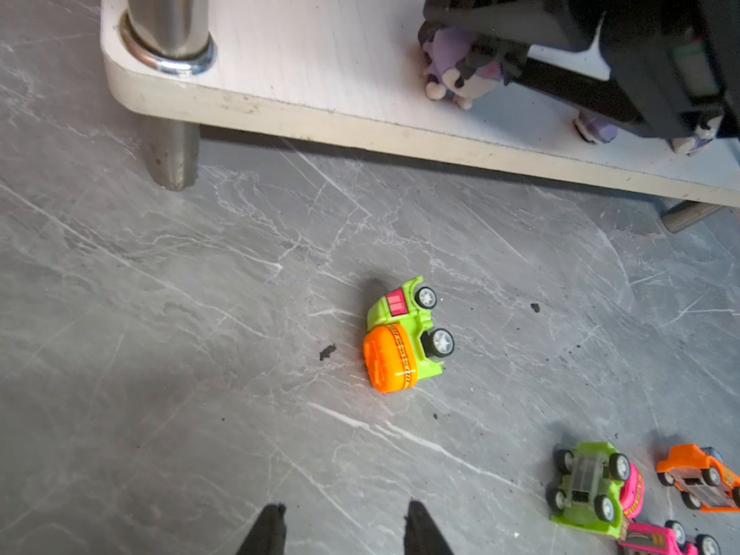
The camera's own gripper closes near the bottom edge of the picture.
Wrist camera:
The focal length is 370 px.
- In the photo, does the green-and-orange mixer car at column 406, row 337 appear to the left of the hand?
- No
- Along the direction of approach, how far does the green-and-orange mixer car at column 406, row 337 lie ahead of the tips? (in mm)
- 89 mm
